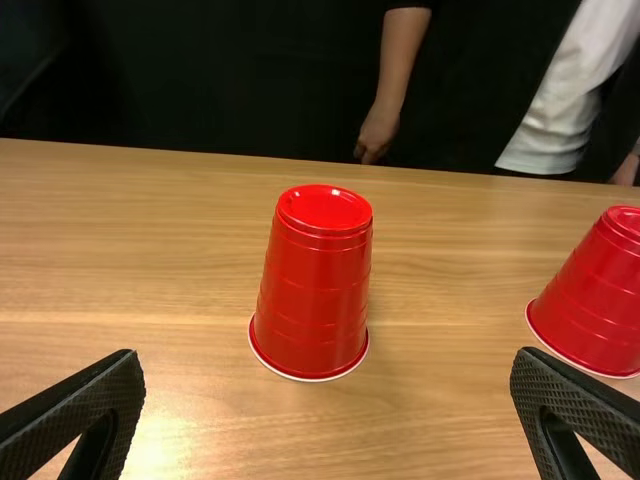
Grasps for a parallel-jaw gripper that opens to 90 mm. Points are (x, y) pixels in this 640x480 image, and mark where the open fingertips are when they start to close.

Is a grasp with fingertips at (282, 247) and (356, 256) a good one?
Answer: No

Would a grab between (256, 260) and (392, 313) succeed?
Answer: No

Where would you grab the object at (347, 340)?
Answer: [[253, 243], [384, 262]]

